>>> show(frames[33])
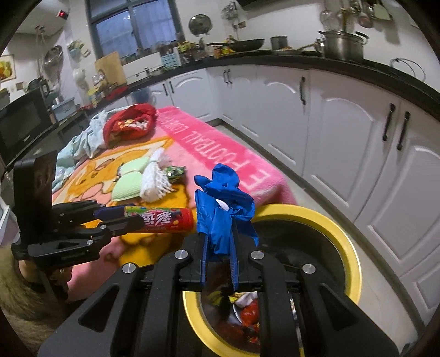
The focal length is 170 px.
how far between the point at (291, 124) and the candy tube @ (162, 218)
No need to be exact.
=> ~80 cm
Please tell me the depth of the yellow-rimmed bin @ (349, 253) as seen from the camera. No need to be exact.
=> ~19 cm
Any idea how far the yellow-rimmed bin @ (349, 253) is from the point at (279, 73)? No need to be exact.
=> ~79 cm
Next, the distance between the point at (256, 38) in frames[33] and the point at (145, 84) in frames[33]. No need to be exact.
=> ~119 cm
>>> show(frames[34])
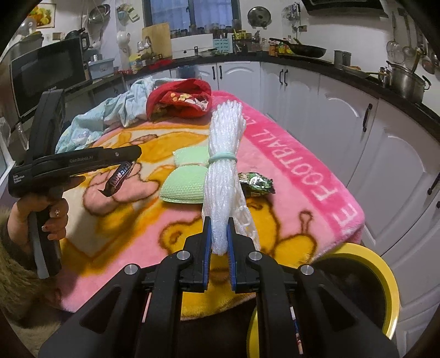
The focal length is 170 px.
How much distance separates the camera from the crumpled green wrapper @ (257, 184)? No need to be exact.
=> ~24 cm
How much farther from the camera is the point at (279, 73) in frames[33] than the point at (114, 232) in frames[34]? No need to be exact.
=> 45 cm
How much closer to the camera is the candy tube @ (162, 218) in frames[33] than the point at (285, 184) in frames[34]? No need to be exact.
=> 7 cm
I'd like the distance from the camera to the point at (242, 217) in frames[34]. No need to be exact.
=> ~11 cm
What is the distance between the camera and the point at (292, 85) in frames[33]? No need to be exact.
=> ~63 cm
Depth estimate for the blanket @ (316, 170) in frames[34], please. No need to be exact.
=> ~28 cm
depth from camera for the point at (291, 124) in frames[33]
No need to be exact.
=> ~77 cm
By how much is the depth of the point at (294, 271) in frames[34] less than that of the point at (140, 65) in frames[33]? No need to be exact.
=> 147 cm
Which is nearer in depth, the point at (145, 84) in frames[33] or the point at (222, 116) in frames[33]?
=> the point at (145, 84) in frames[33]
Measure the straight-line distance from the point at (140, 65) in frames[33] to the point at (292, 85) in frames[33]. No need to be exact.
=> ~185 cm
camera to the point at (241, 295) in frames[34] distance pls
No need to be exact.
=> ~15 cm
